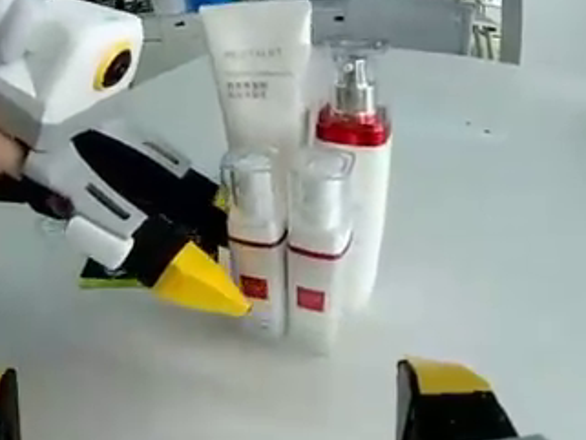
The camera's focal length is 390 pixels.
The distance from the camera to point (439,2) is 39.6 in.
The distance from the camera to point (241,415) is 7.4 in.
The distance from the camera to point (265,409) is 7.5 in.
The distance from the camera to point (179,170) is 8.5 in.
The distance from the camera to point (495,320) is 9.2 in.
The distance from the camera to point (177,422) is 7.2 in.
